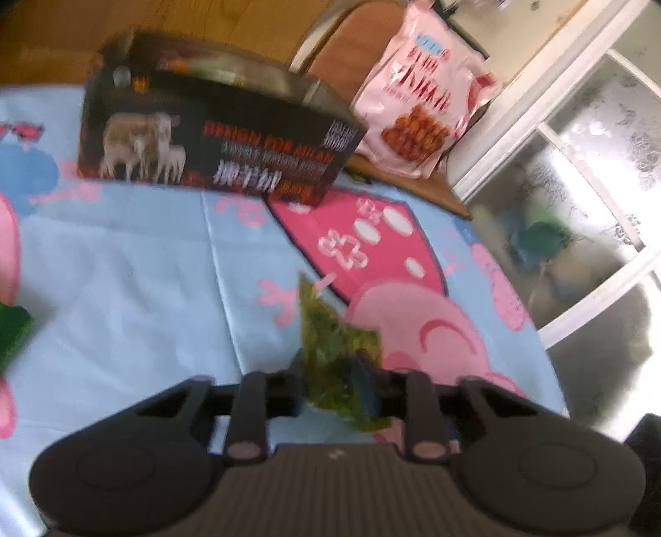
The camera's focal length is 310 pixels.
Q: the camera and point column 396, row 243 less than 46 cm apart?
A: Yep.
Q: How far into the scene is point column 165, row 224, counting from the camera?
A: ~17.5 cm.
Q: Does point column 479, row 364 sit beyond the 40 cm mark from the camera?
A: Nope.
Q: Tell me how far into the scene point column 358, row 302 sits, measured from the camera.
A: ~22.3 cm.
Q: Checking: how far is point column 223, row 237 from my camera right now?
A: ~19.5 cm.
